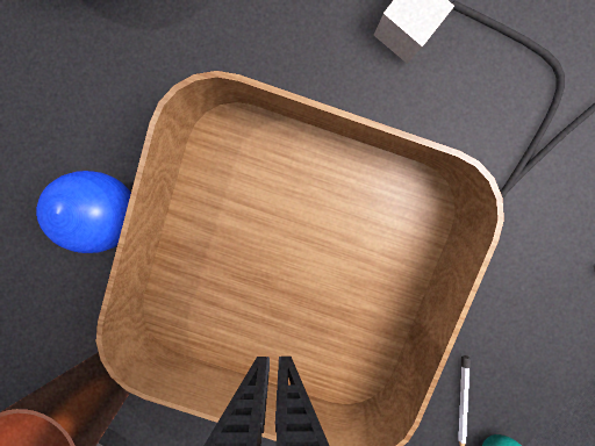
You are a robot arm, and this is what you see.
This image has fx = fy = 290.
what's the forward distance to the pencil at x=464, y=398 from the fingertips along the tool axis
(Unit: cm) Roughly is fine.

9 cm.

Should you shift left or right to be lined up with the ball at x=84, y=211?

Left.

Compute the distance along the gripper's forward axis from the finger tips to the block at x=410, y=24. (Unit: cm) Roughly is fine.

17 cm.

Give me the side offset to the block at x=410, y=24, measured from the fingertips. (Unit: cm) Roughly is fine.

10 cm to the right.

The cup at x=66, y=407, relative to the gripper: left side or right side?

Left.

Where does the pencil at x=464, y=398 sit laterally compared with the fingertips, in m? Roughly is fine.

0.17 m to the right.

